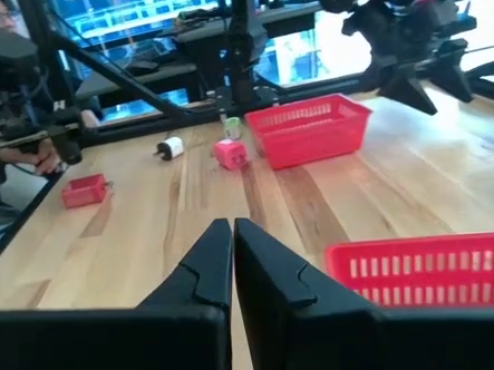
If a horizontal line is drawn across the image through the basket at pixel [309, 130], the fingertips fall below it.
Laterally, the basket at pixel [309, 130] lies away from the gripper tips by 5.0 inches right.
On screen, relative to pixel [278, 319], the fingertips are higher.
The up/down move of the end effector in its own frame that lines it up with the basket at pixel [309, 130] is 2.5 inches down.
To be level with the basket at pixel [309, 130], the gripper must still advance 14.4 inches.
